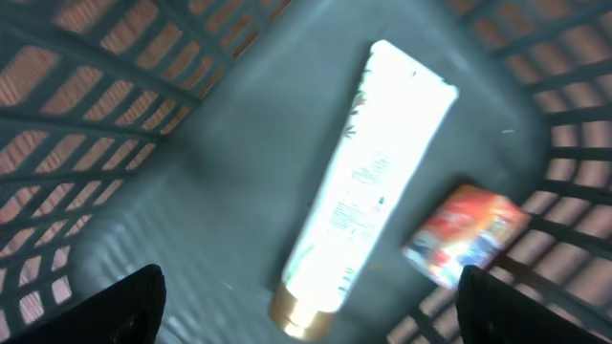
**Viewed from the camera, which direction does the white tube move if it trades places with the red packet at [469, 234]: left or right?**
right

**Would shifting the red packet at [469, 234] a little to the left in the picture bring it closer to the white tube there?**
yes

